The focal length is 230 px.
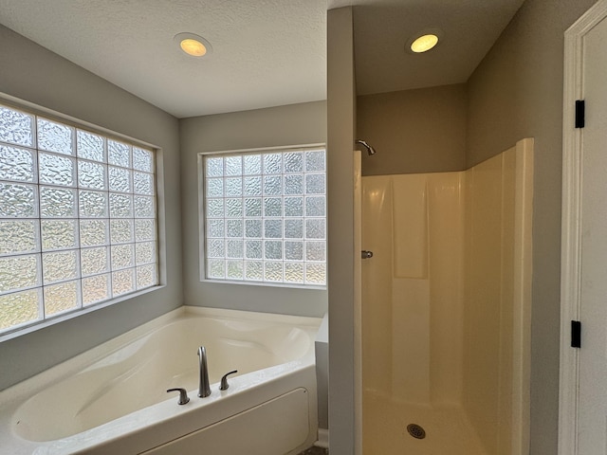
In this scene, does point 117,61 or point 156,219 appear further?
point 156,219

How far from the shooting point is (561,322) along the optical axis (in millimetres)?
824

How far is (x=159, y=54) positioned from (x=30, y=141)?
0.92 meters

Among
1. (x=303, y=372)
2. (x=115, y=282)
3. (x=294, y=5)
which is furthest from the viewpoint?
(x=115, y=282)

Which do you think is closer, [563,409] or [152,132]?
[563,409]

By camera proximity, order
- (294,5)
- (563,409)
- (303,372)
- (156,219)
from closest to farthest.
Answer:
(563,409) → (294,5) → (303,372) → (156,219)

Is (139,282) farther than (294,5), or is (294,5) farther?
(139,282)

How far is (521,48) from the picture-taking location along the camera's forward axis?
105 centimetres

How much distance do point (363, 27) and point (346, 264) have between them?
3.97 feet

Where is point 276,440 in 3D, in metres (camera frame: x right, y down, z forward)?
(-0.16, 1.24, 1.35)

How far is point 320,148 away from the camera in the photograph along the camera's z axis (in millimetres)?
2131

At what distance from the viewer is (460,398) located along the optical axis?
1666 mm

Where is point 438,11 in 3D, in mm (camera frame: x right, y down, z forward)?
(637, -1017, 1095)

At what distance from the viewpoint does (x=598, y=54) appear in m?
0.71

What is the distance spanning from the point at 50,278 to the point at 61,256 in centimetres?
14

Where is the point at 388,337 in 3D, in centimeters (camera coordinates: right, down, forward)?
(64, 84, 176)

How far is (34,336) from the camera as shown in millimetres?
1342

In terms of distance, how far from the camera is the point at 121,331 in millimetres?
1824

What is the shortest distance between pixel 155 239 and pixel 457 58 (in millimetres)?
2746

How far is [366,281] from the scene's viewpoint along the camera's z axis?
1.79 m

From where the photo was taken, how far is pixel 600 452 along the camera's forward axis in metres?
0.72

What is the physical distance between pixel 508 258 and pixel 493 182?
1.38 ft

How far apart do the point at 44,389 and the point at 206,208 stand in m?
1.65
